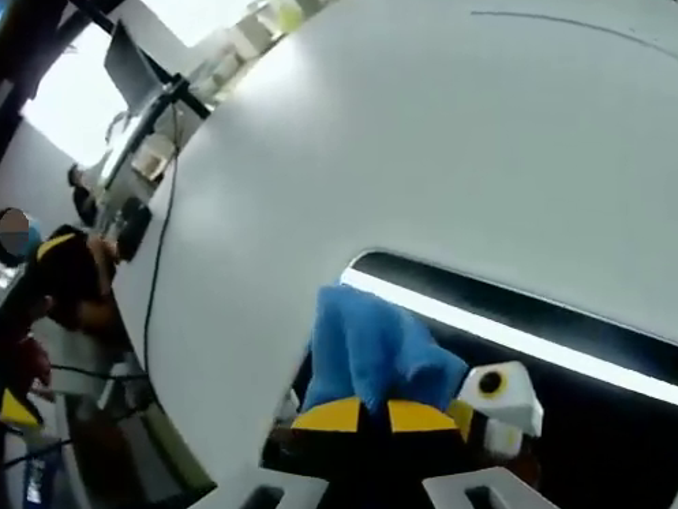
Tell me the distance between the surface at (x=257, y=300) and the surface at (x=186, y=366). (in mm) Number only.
102
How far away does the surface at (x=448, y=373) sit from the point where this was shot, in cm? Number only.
10.6
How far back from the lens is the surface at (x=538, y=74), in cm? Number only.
16.7
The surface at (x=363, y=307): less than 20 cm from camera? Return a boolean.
True
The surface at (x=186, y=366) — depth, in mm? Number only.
218
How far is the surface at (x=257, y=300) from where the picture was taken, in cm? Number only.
20.3
